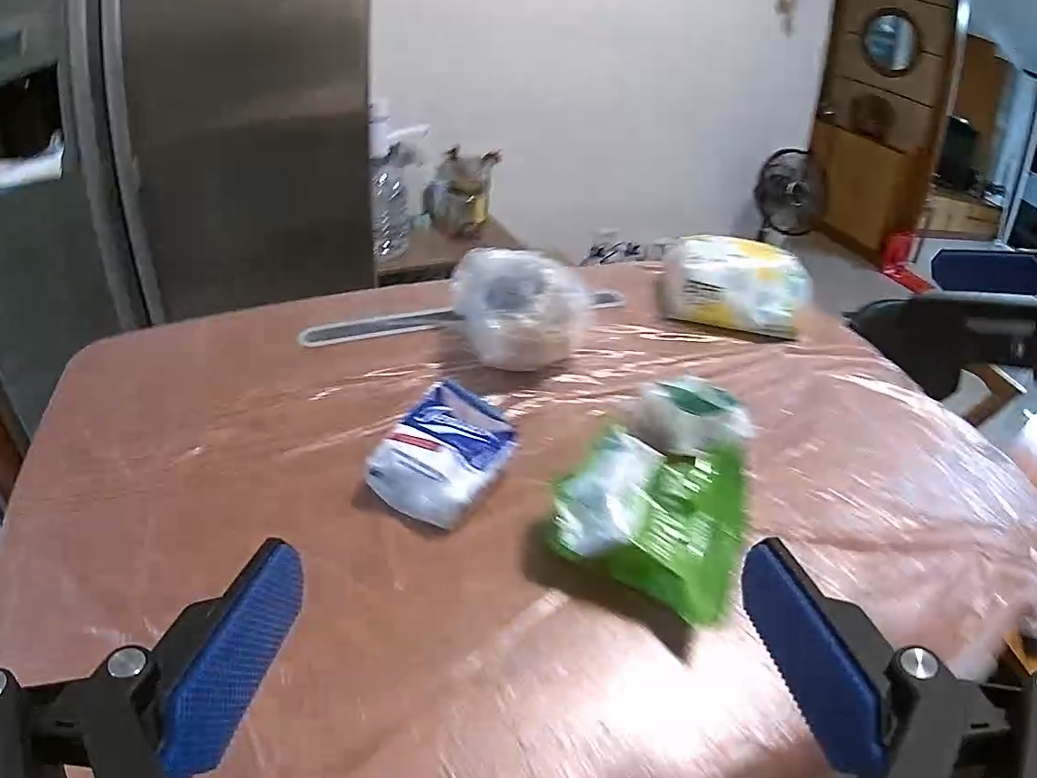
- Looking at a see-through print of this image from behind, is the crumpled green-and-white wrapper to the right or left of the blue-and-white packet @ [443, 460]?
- left
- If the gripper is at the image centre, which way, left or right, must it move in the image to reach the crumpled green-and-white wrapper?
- right
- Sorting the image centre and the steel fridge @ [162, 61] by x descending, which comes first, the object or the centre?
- the centre
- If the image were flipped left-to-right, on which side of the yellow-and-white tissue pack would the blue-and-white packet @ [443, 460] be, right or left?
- right
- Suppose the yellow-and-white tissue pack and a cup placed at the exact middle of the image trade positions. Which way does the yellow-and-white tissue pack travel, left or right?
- left
